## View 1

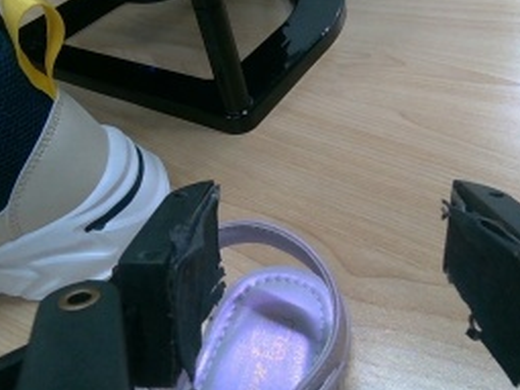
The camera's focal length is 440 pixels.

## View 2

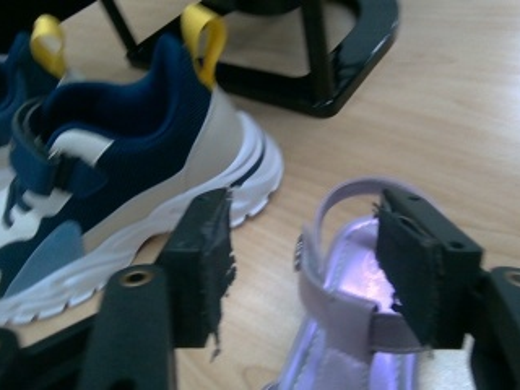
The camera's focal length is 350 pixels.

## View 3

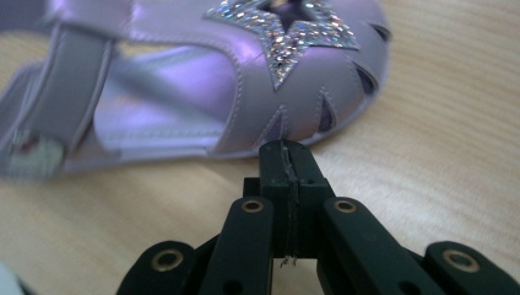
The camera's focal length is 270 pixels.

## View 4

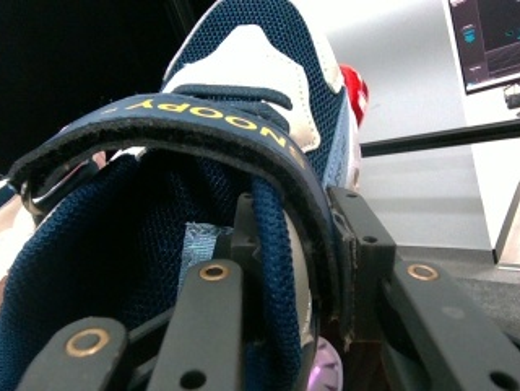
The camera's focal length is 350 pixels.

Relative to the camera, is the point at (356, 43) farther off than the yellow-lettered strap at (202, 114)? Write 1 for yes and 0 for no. 1
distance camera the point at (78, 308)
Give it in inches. 3.5
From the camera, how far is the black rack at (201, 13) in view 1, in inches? 8.5
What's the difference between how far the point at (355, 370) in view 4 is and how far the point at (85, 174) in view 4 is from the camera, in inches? 10.3
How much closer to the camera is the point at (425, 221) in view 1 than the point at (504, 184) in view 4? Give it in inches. 58.4
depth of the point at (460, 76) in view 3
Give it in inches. 5.1
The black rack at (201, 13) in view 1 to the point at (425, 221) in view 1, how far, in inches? 5.8
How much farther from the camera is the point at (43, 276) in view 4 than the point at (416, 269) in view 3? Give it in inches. 1.1
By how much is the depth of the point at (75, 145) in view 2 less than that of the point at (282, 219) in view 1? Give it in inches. 1.8
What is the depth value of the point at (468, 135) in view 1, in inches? 9.1
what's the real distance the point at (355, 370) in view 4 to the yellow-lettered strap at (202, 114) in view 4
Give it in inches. 13.6
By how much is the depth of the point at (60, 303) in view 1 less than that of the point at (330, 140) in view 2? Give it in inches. 7.4
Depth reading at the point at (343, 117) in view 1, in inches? 10.2
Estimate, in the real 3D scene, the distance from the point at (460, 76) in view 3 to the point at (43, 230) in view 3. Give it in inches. 8.3
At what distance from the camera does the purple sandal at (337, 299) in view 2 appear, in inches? 4.3
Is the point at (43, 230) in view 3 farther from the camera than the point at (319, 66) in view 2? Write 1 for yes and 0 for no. 0
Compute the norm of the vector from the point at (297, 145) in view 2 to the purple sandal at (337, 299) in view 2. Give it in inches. 6.6
